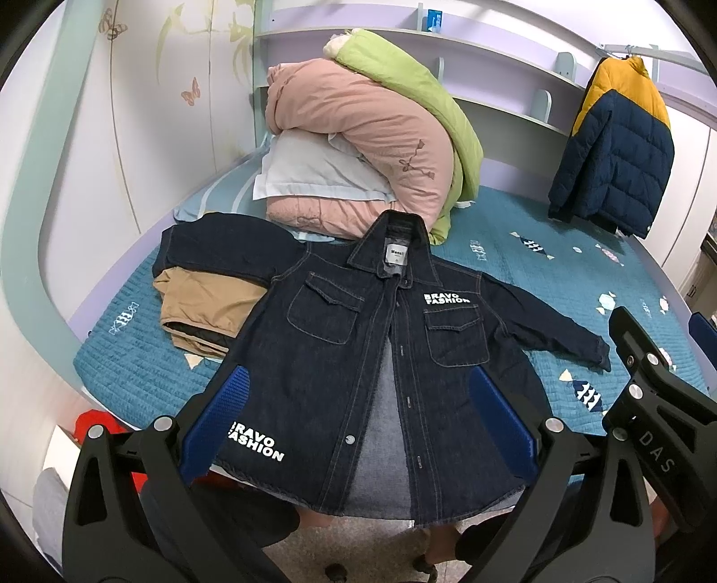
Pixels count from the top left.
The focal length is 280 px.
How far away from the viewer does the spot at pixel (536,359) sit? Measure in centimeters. 44.9 cm
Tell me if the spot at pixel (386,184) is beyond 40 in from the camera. no
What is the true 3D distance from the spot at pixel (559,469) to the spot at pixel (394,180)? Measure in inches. 25.0 in
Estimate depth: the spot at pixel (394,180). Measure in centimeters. 60.4 cm
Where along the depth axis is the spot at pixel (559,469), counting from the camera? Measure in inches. 1.8 in
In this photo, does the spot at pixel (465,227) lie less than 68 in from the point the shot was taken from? yes
